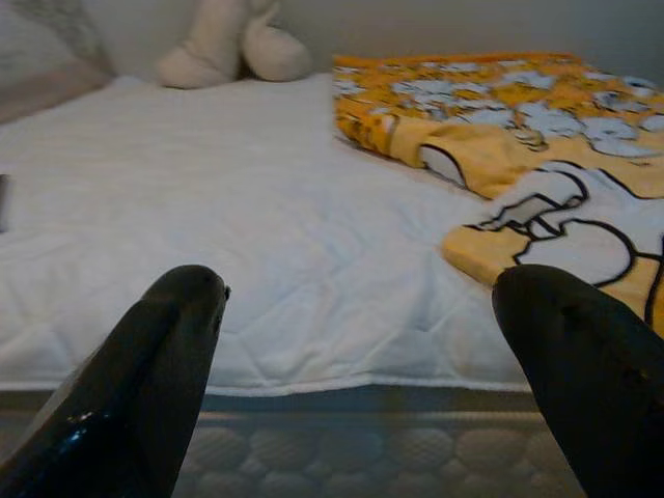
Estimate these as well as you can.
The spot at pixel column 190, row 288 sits 8.6 centimeters from the camera.
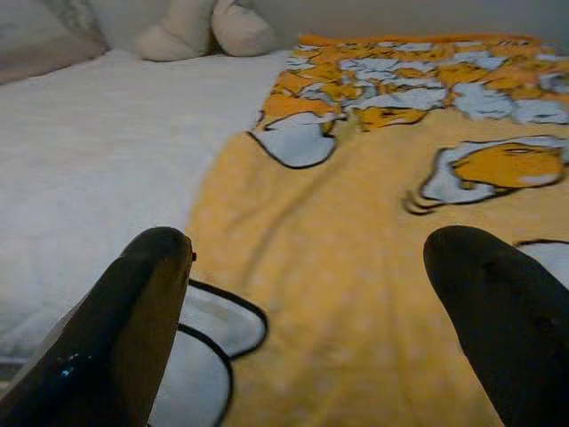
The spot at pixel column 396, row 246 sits 33.0 centimeters from the camera.
